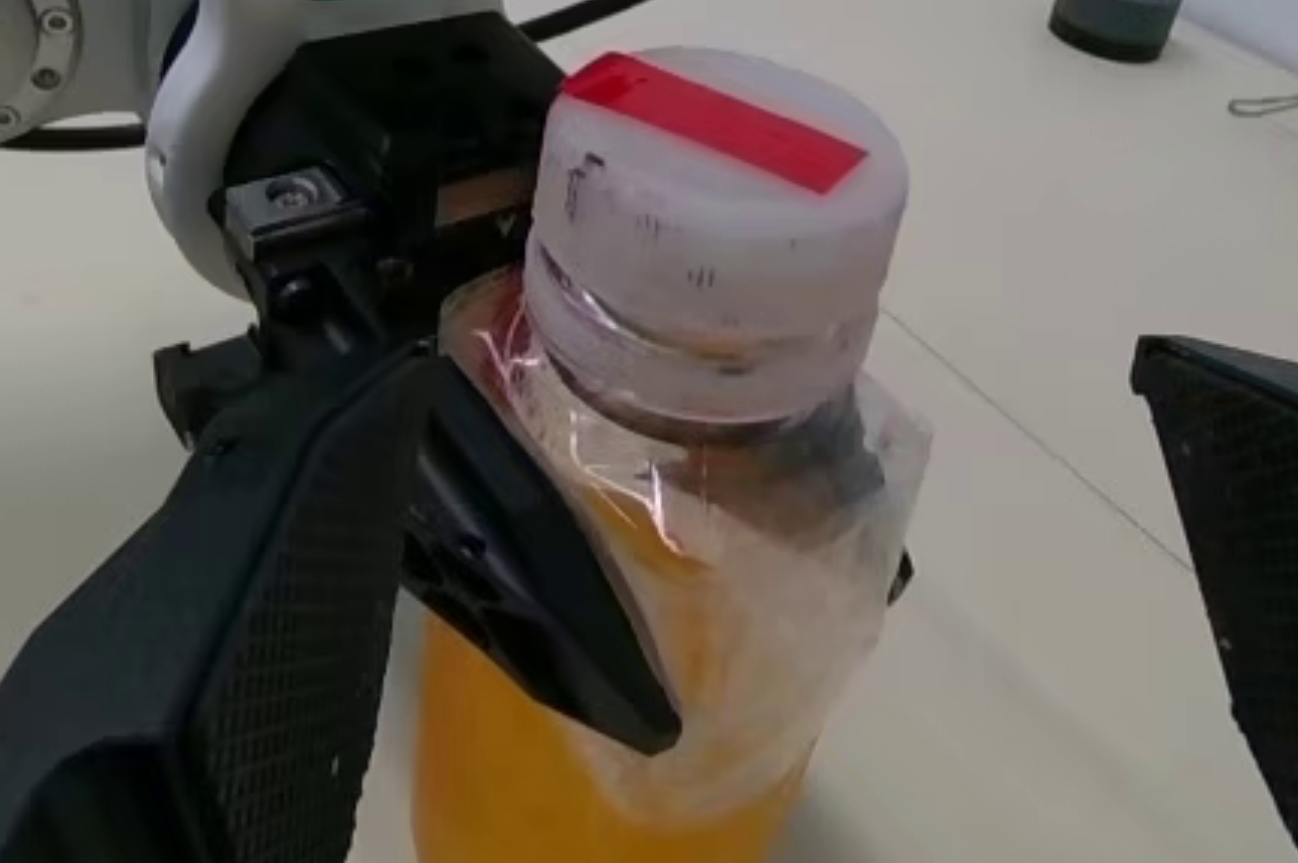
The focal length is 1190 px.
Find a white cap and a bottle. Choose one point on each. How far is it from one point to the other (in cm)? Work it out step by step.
White cap: at (704, 285), depth ≈ 12.1 cm
Bottle: at (671, 351), depth ≈ 12.7 cm
Difference across the image ≈ 0.8 cm
Depth difference = 12.7 - 12.1 = 0.6 cm
Total distance = √(difference across the image² + depth difference²) = √(0.8² + 0.6²) = 1.0 cm
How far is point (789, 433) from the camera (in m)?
0.137
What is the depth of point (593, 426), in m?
0.134
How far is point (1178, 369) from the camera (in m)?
0.099
